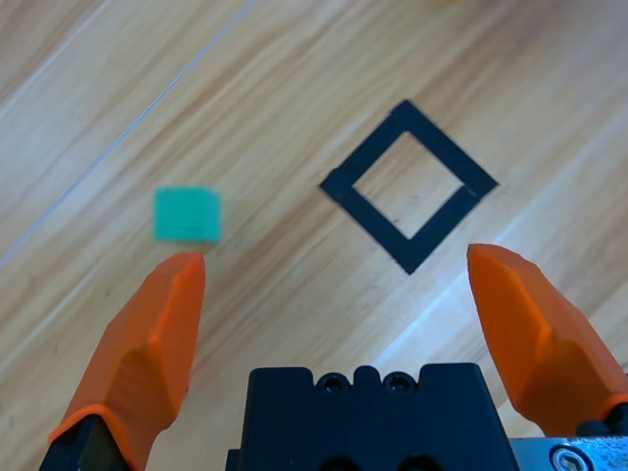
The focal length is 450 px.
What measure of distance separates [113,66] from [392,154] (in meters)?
0.256

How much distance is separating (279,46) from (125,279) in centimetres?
23.6

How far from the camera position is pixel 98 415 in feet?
0.254

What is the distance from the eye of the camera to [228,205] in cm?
37.0

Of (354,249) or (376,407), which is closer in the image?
(376,407)

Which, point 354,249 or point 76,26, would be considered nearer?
point 354,249

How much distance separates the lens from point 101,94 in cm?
38.8

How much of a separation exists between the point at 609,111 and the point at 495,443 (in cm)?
37.2

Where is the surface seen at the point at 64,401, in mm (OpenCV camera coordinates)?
(-211, 141, 369)

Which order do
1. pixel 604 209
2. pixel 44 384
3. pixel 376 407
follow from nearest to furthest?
1. pixel 376 407
2. pixel 604 209
3. pixel 44 384

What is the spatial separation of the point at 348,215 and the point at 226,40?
185 mm

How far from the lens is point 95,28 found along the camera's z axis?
1.289 ft

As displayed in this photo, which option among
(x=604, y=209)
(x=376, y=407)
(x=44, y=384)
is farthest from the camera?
(x=44, y=384)

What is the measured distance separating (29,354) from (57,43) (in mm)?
277

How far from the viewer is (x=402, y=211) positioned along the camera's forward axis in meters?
0.357

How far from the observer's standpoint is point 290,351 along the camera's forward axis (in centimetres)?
35.6

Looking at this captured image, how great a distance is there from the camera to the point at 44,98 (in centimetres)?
39.2

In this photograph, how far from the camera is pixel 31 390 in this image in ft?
1.225

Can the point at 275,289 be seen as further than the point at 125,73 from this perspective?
No

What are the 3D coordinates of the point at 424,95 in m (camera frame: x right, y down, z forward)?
(0.090, -0.114, 0.363)

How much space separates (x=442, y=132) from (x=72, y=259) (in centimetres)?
32.9

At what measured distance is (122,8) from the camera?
392mm

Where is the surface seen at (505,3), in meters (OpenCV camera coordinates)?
(0.156, -0.189, 0.363)
